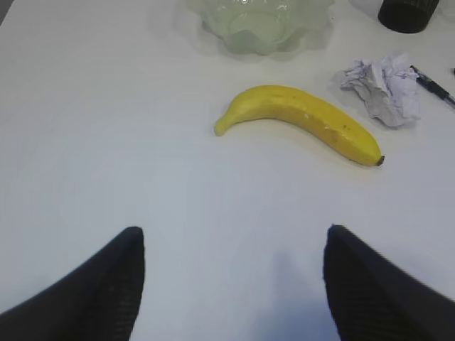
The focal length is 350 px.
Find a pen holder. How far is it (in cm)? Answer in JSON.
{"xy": [402, 15], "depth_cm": 55.5}
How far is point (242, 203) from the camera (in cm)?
37.6
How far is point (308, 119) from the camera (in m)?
0.417
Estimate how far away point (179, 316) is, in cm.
30.9
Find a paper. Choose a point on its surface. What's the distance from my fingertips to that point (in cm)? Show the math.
Where the fingertips would meet: at (234, 251), depth ~ 12.0 cm
Paper: at (384, 83), depth ~ 43.8 cm
Ahead = object depth - fingertip depth = 43.8 - 12.0 = 31.8 cm
Right of the fingertips ~ 19.2 cm
Down from the fingertips ~ -12.6 cm
Distance = sqrt(ahead**2 + right**2 + down**2) = sqrt(31.8**2 + 19.2**2 + (-12.6)**2) = 39.2 cm
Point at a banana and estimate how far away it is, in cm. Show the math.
Position in the image: (288, 104)
Edge pixels: (229, 106), (371, 135)
Apparent size = sqrt((371 - 229)**2 + (135 - 106)**2) = 145 px
Physical size ~ 16.7 cm
Depth = focal length * physical size / apparent size = 350 * 16.7 / 145 = 40.3 cm
